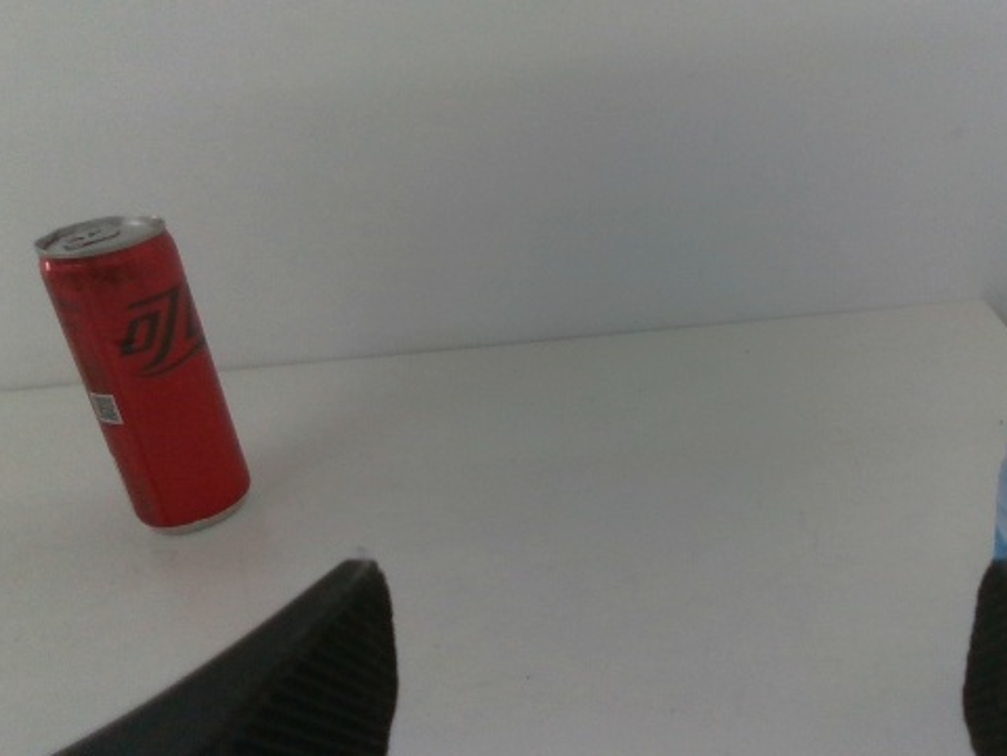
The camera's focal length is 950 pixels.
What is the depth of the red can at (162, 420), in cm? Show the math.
True span ~ 15.4 cm
Opposite edges: (96, 221), (198, 528)
Span in the image = sqrt((198 - 96)**2 + (528 - 221)**2) = 324 px
Depth = focal length * true span / span in the image = 950 * 15.4 / 324 = 45.2 cm
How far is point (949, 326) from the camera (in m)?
0.615
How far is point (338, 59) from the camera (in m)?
0.567
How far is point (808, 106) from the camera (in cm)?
58.3
